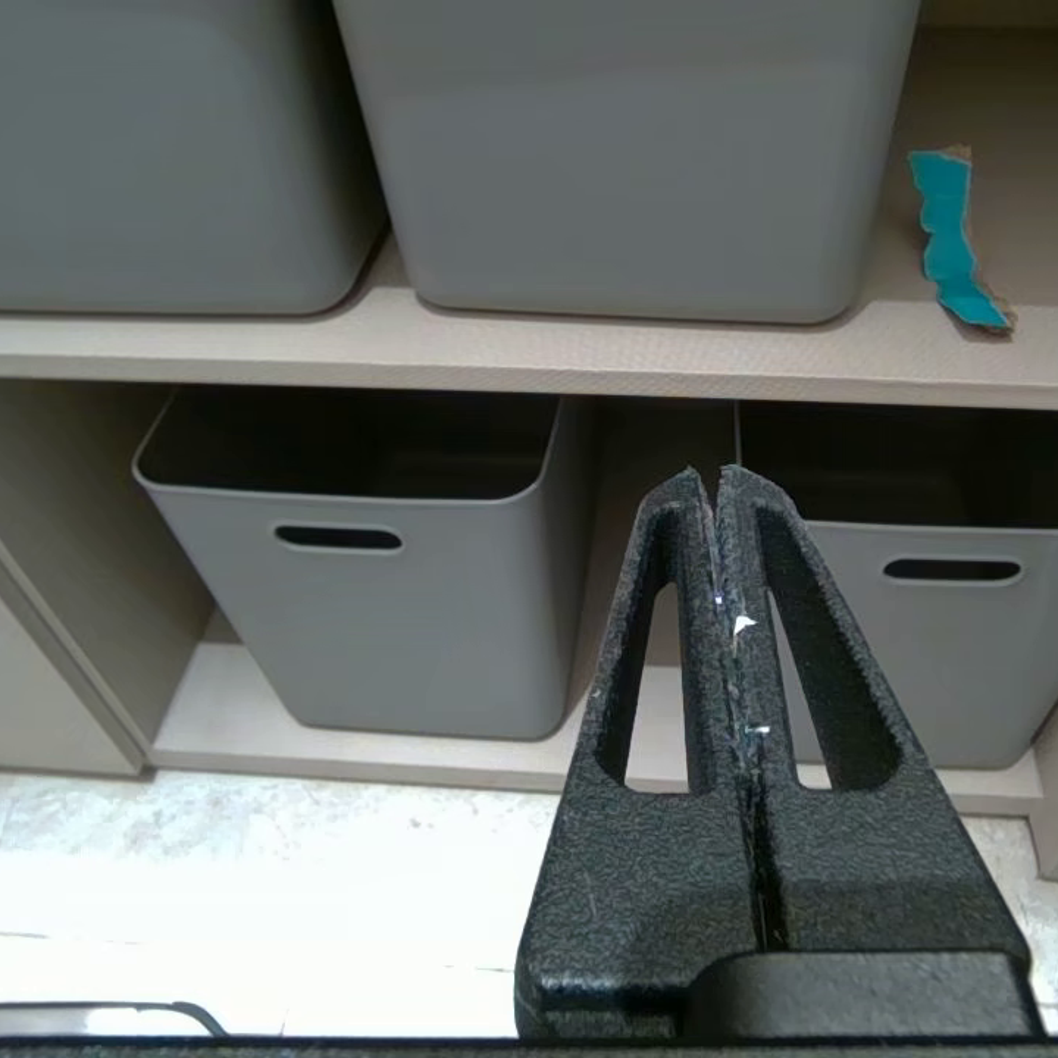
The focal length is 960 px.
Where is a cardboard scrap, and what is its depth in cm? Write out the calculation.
Position in the image: (941, 166)
Edge pixels: (930, 150), (979, 327)
Apparent span = sqrt((979 - 930)**2 + (327 - 150)**2) = 184 px
Real span ~ 9.7 cm
Depth = focal length * real span / apparent span = 960 * 9.7 / 184 = 50.6 cm
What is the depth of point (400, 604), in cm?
64.9
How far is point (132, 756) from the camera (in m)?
0.79
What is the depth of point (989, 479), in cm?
82.5
